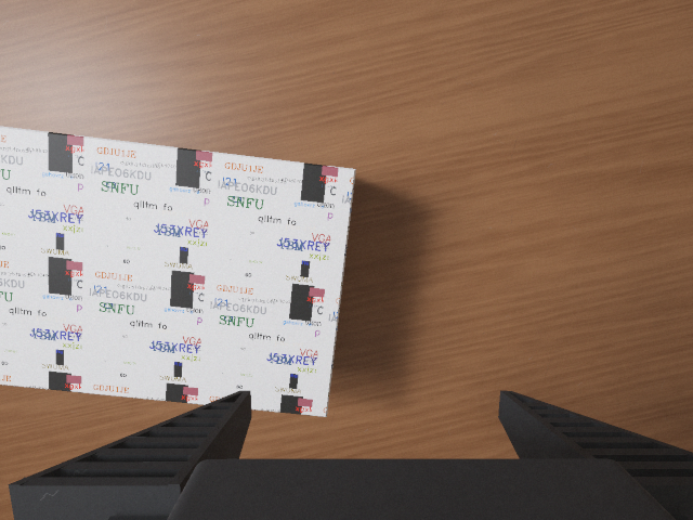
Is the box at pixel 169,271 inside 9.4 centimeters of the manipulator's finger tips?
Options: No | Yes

No

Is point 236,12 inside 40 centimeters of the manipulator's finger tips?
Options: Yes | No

Yes

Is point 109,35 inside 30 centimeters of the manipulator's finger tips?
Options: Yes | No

Yes

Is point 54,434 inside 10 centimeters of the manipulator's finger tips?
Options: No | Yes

No

